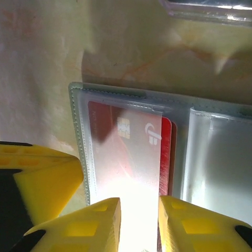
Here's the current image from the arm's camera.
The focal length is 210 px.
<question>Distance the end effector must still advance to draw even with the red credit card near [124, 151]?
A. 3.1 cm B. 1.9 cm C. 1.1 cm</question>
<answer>A. 3.1 cm</answer>
